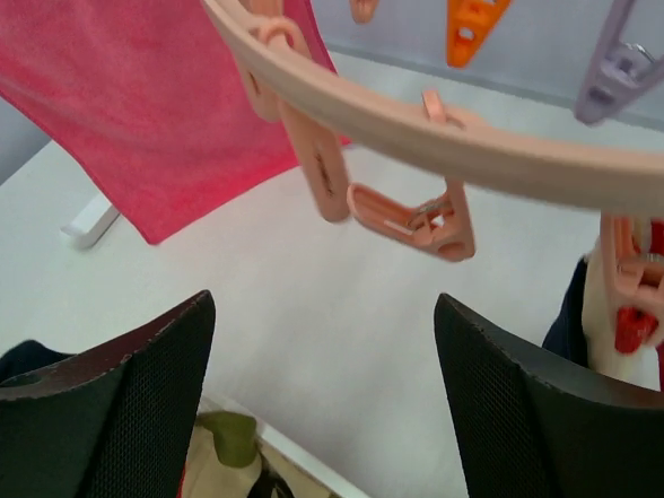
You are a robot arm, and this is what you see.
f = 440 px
**Relative to the gripper, how far over to the left or right is the pink cloth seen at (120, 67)?**
18.3 cm to the left.

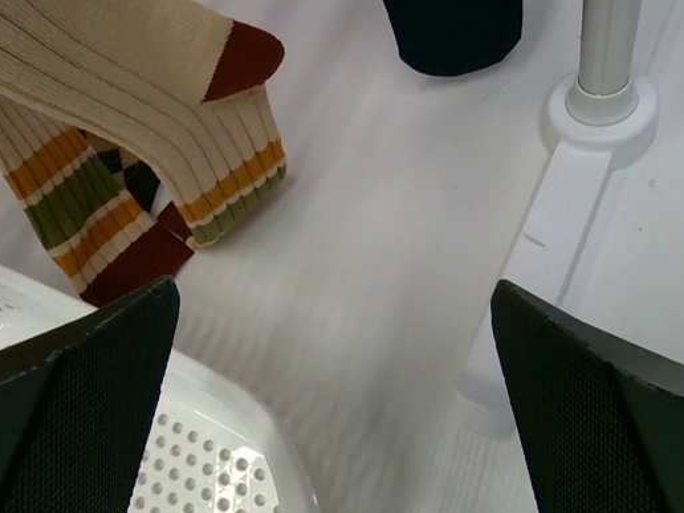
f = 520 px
**Relative to the gripper, how far over to the left or right is the tan striped sock seen at (32, 3)?**
10.0 cm to the left.

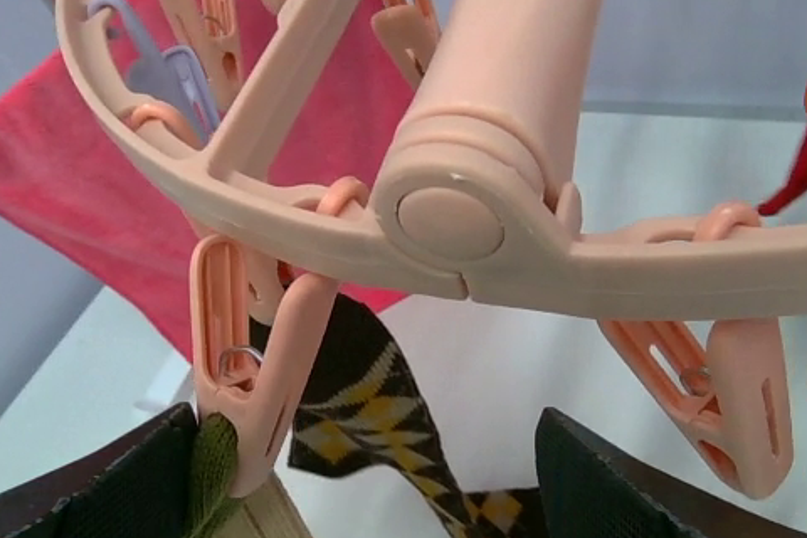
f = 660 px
**Relative to the gripper, how far over to the left or right is the pink clip seen at (271, 397)?**
2.0 cm to the left.

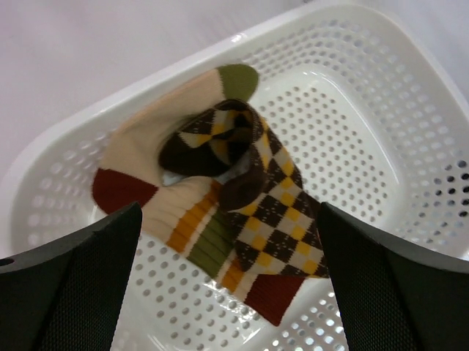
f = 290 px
**Relative to the gripper, how far over to the left or right is the argyle sock seen at (266, 204)?**
3.1 cm to the right.

